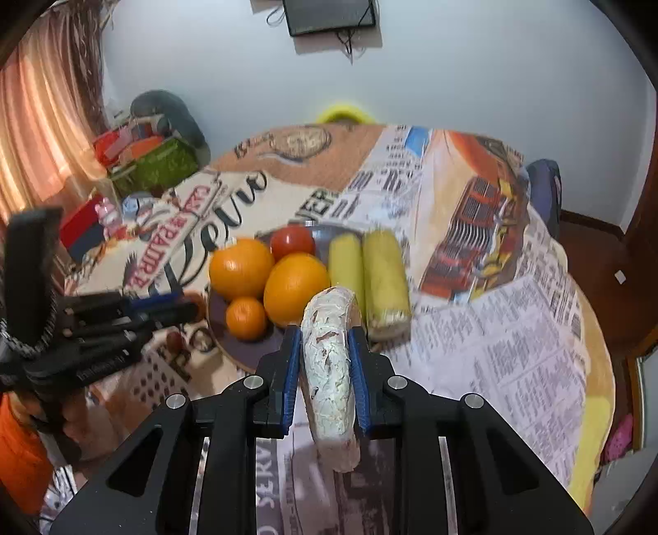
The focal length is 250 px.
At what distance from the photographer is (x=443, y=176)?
34.4cm

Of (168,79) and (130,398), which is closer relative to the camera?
(130,398)

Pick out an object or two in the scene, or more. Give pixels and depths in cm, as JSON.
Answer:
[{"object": "pink-fleshed citrus wedge", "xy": [330, 377], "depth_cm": 9.4}, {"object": "plate", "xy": [246, 349], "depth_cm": 21.2}]

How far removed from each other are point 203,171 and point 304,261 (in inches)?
16.38

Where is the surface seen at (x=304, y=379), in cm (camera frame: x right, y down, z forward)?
(-0.7, 4.5, 10.2)

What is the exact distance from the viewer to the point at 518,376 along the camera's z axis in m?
0.16

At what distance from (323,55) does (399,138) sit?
2.875ft

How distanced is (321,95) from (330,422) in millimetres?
1341

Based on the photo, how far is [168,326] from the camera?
156 millimetres

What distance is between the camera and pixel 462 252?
0.26 metres

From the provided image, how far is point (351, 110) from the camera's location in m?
1.06

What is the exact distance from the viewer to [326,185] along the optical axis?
40.2cm

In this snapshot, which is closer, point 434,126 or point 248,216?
point 248,216

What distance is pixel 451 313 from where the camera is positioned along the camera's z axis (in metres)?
0.21

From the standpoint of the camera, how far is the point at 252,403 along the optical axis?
0.07 m

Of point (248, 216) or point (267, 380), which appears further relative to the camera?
point (248, 216)

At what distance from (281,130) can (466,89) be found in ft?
3.19

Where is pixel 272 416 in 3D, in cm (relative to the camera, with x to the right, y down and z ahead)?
(-1.5, 4.3, 6.7)
